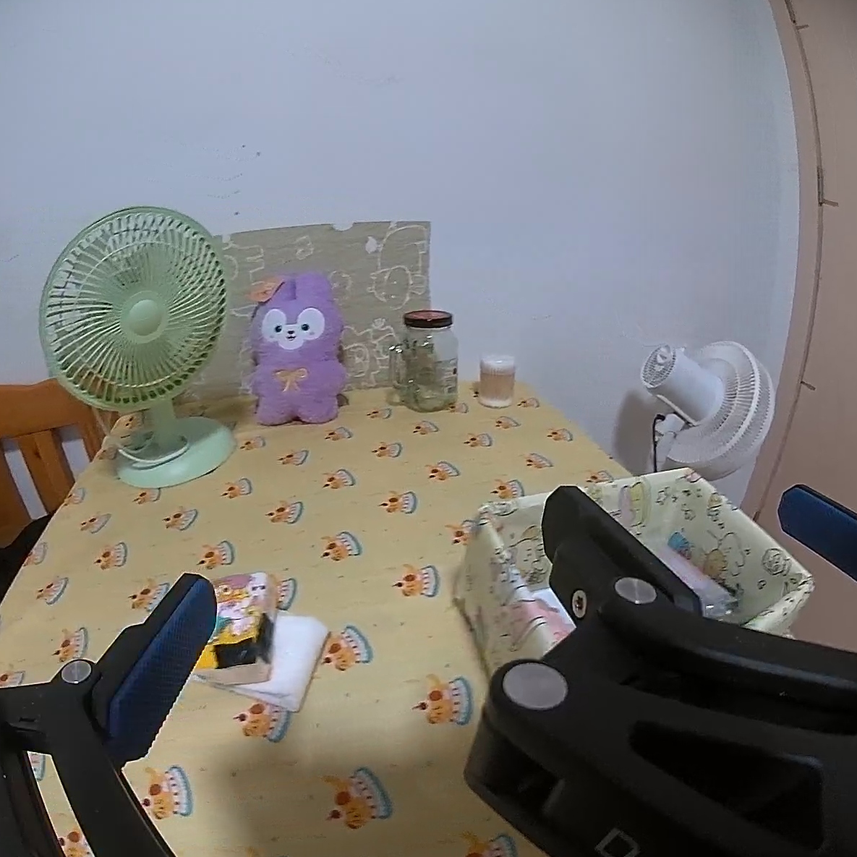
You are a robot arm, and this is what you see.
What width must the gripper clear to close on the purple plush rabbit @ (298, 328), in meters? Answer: About 0.12 m across.
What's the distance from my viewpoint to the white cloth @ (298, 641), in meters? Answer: 0.27 m from the camera.
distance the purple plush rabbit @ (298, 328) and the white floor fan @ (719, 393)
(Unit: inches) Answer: 29 in or so.
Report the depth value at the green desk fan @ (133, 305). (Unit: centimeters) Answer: Depth: 35 cm.
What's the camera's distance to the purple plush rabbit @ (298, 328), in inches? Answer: The purple plush rabbit @ (298, 328) sits about 23 in away.
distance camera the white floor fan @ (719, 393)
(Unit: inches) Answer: Its depth is about 26 in.
